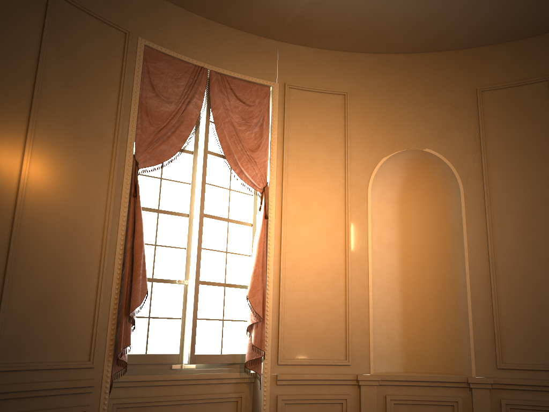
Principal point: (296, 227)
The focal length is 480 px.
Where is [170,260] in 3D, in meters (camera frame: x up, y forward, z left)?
(-0.29, 4.26, 1.13)

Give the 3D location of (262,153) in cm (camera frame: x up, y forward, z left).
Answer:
(73, 470, 33)

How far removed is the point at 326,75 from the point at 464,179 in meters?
1.81

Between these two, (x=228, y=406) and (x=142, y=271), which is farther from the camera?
(x=228, y=406)

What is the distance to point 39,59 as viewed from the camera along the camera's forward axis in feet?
11.4

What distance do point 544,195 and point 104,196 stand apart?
3.95m

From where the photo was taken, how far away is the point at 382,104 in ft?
16.7

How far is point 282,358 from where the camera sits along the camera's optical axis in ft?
14.2

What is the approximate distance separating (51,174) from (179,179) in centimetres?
120

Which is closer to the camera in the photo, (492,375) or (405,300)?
(492,375)

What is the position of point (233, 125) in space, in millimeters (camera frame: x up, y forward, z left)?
(1001, 4635, 614)

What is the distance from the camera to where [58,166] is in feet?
11.5

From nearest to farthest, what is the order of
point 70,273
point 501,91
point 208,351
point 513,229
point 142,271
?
point 70,273
point 142,271
point 208,351
point 513,229
point 501,91

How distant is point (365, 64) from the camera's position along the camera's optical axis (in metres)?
5.18

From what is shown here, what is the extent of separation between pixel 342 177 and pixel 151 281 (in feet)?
6.94

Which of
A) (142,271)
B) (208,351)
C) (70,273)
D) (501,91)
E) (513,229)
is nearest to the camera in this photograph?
(70,273)

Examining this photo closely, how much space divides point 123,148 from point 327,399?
2837mm

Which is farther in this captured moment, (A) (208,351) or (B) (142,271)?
(A) (208,351)

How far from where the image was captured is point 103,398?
3523mm

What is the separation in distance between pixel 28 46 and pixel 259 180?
215 centimetres

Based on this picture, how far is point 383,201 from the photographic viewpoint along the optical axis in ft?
17.1

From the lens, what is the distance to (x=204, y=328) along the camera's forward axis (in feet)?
13.9

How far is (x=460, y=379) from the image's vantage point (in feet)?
14.3
